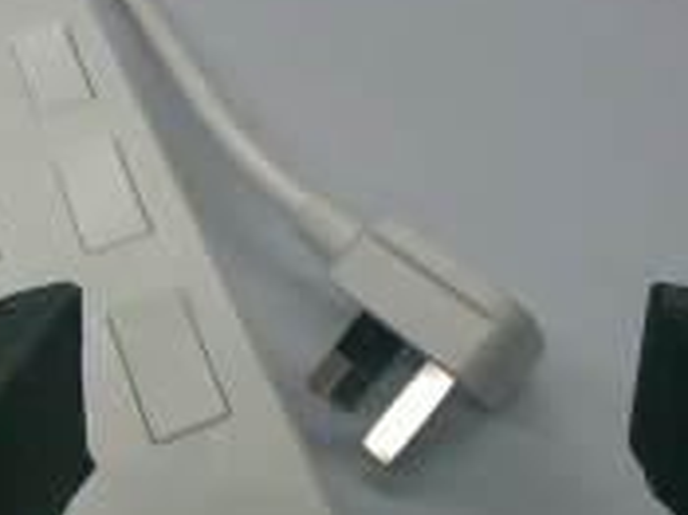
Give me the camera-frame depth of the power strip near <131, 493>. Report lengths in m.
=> approximately 0.134 meters
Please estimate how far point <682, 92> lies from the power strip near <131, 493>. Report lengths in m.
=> approximately 0.172 meters
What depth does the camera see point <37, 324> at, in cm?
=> approximately 8.5 centimeters
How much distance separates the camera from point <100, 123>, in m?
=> approximately 0.187 meters
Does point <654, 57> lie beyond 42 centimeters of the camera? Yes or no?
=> no
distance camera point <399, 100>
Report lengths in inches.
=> approximately 8.9 inches
